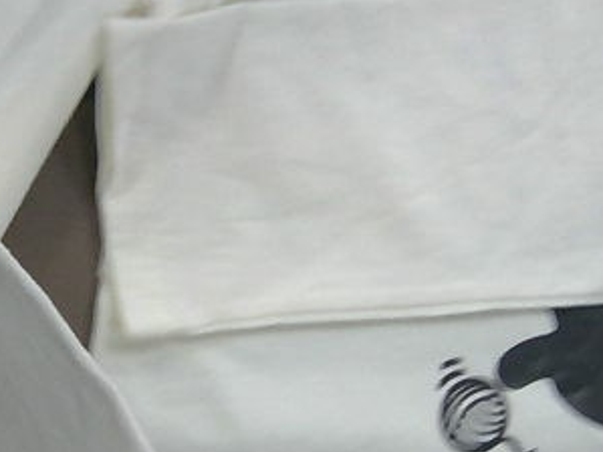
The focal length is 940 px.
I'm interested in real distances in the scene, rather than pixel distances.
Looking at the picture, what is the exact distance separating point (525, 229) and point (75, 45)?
194mm

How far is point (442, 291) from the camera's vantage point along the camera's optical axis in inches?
15.11

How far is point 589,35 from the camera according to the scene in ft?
1.335

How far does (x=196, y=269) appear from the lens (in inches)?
13.87

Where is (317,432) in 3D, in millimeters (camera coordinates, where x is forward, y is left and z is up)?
(369, -7, -82)

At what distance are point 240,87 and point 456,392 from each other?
15.1 centimetres

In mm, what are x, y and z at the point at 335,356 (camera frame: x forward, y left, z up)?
(371, -14, -52)

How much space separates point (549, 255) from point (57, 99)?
20.8 cm

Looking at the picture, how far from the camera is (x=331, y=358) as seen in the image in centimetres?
37.1

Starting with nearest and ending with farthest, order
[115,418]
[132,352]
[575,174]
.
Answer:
[115,418] → [132,352] → [575,174]

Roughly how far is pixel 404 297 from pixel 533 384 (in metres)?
0.071

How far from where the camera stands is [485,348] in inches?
15.40

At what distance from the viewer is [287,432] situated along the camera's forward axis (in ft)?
1.196

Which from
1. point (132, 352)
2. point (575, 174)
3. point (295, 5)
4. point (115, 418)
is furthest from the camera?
point (575, 174)

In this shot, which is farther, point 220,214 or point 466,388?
point 466,388

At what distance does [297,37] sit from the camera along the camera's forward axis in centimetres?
36.8

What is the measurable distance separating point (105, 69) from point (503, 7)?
0.536 ft

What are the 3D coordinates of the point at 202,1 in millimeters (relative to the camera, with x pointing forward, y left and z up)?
(357, 37, 84)

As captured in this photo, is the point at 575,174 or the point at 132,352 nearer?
the point at 132,352

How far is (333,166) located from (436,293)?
6.7cm

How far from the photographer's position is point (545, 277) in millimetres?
398

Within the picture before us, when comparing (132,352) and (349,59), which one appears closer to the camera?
(132,352)

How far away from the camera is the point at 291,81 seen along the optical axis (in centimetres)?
36.7
